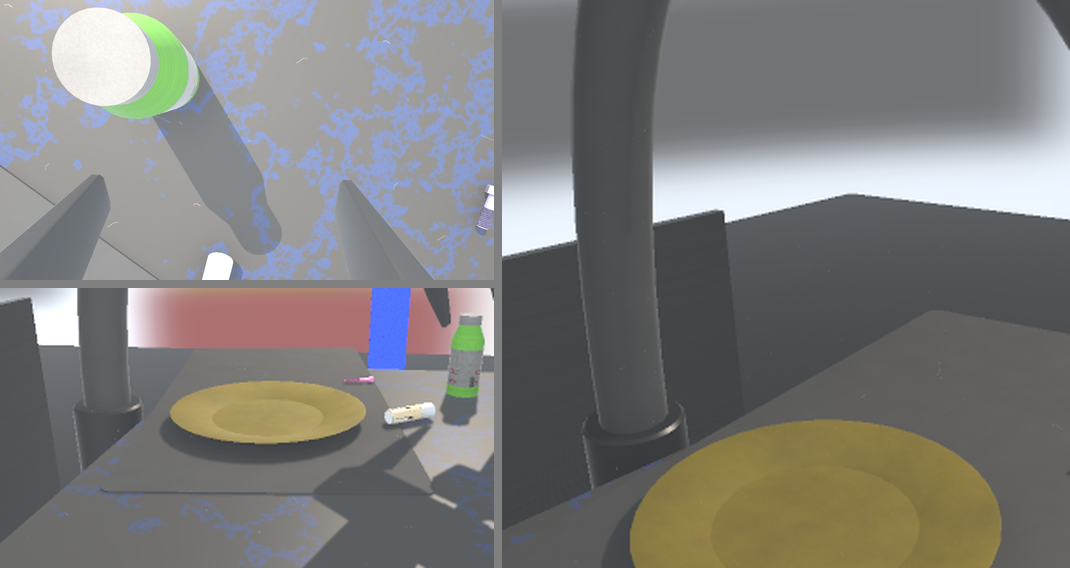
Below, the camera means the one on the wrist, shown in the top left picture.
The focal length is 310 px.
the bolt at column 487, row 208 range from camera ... 235 millimeters
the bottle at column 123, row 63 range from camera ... 99 millimeters
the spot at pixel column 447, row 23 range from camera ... 220 millimeters
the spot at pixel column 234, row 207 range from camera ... 227 millimeters
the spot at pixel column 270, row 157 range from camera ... 224 millimeters
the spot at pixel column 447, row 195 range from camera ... 239 millimeters
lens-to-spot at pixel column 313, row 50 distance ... 215 millimeters
